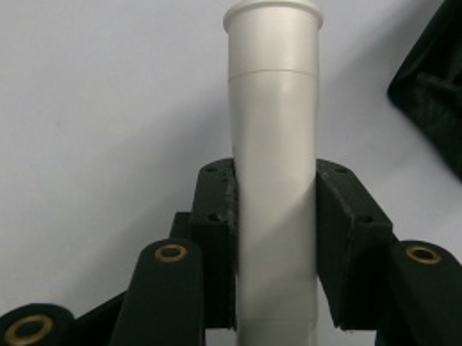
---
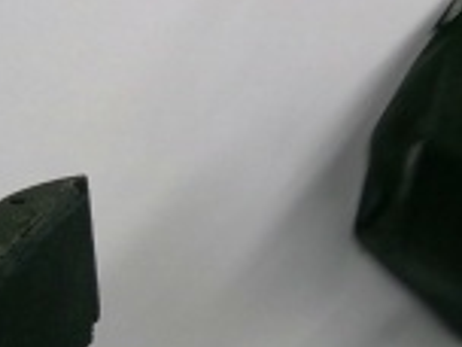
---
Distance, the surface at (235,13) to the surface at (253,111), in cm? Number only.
4.2
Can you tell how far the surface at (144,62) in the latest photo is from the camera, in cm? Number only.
23.7
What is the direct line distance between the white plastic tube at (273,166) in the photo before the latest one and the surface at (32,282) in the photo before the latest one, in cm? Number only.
10.8
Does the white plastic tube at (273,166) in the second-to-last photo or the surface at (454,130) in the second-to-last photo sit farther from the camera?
surface at (454,130) in the second-to-last photo
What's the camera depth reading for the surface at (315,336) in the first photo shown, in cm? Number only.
9.0
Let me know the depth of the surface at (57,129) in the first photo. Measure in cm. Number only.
16.3
